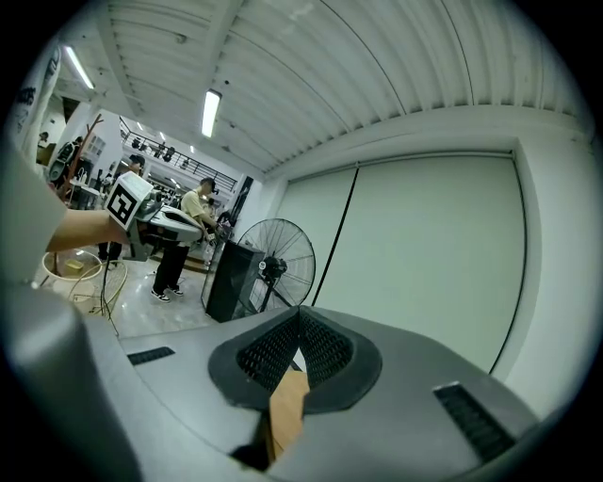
Query: Please tell me the depth of the spot at pixel (354, 186) as seen from the camera. Report lengths in m.
Result: 1.63 meters.
Query: Please tell me the depth of the spot at pixel (186, 269) as seen from the camera. Report lengths in m.
Result: 2.38 meters.
Query: Please tell me the depth of the spot at pixel (431, 195) as seen from the camera. Report lengths in m.
Result: 0.96 meters.
Query: Please tell me the depth of the spot at pixel (318, 138) as seen from the camera. Report lengths in m.
Result: 1.85 meters.
Query: Please tell me the depth of the spot at pixel (403, 307) as seen from the camera. Report lengths in m.
Result: 0.91 meters.
Query: Please tell me the depth of the spot at pixel (345, 268) as seen from the camera. Report lengths in m.
Result: 1.41 meters.
Query: Give me the range from the camera to the spot at pixel (365, 248). Report lengths in m.
Result: 1.32 meters.
